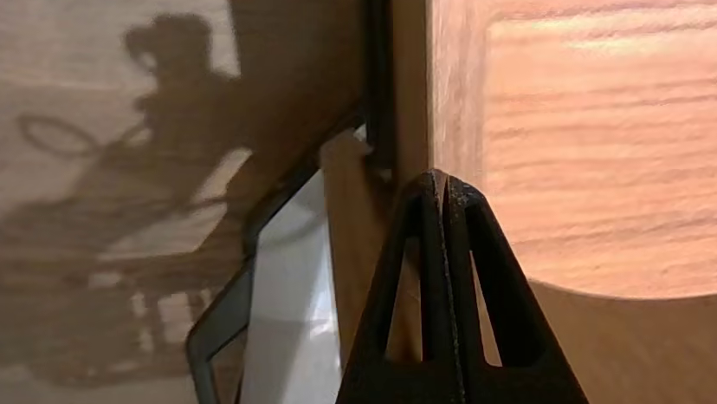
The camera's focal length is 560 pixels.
Q1. camera to the surface at x=270, y=280 distance pls
a) 1056 millimetres
b) 502 millimetres
A1. b)

Q2. camera to the surface at x=275, y=115 distance pls
a) 417 millimetres
b) 717 millimetres
A2. b)

Q3. camera to the surface at x=41, y=61 distance pls
a) 295 millimetres
b) 676 millimetres
c) 447 millimetres
d) 1022 millimetres
A3. b)

